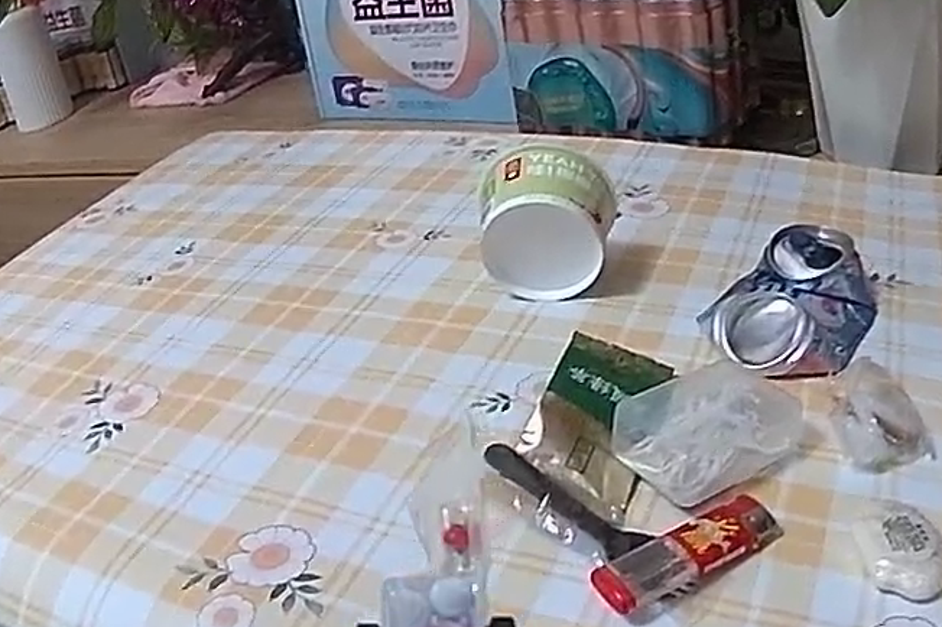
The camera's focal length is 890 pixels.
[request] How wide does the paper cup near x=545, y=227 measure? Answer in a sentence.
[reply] A gripper closing on the paper cup near x=545, y=227 needs an opening of about 75 mm.
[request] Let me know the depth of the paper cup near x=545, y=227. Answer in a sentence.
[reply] The photo places the paper cup near x=545, y=227 at a depth of 490 mm.
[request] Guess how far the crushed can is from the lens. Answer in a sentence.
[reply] Seen from the camera, the crushed can lies at a depth of 435 mm.
